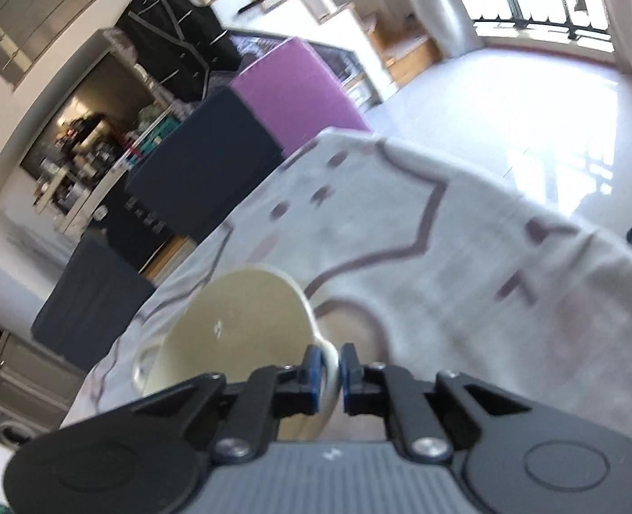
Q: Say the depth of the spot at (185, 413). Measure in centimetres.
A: About 6.6 cm from the camera.
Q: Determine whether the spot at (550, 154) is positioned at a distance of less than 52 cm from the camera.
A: No
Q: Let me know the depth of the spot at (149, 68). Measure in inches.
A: Roughly 53.6 in.
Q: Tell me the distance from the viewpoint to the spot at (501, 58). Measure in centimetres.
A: 166.1 cm or so.
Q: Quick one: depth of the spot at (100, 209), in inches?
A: It's about 66.2 in away.
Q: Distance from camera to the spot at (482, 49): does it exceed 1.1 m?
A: Yes
